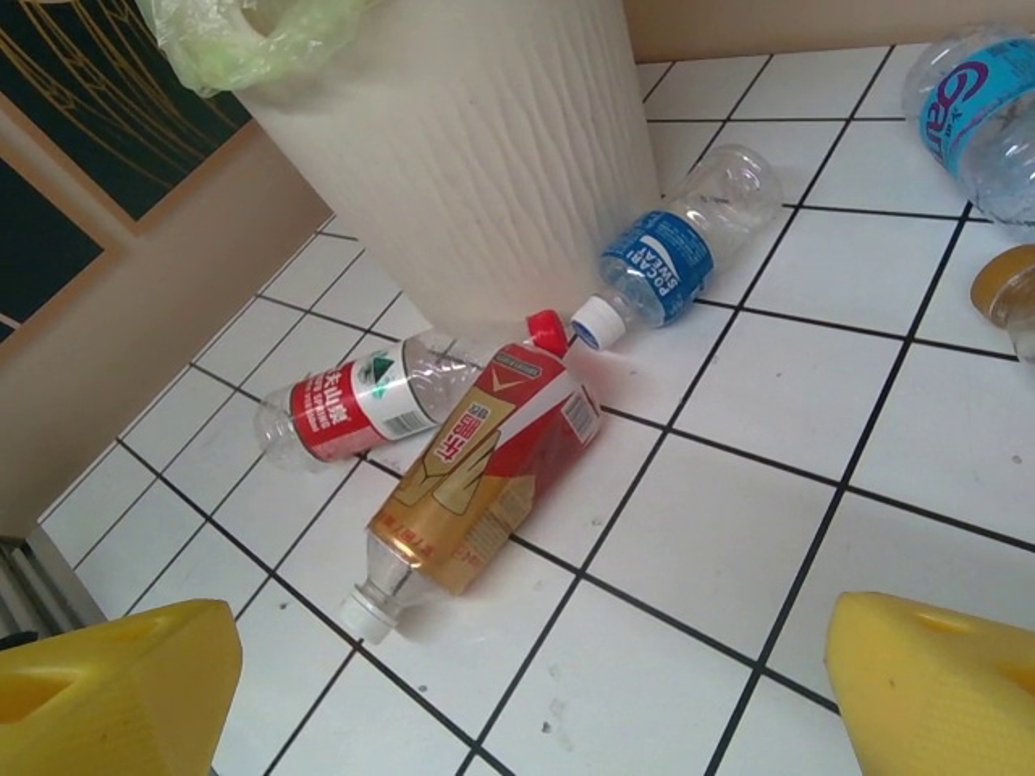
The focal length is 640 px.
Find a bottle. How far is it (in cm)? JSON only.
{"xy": [655, 267], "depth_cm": 38.7}
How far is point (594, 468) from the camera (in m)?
0.383
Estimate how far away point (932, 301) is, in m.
0.360
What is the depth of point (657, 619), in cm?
31.5
